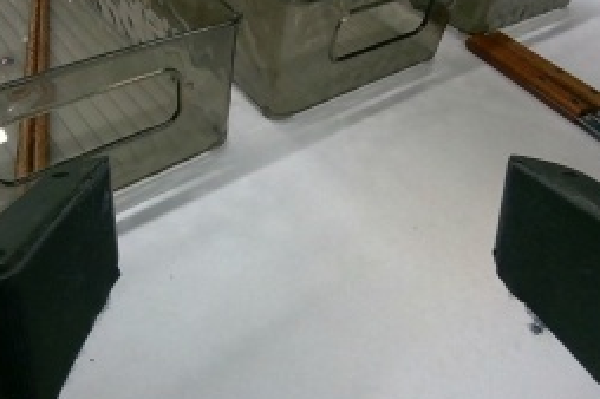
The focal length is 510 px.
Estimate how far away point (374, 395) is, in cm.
18.8
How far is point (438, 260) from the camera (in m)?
0.237
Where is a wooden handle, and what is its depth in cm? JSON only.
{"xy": [539, 76], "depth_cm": 34.9}
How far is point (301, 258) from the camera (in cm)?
23.0
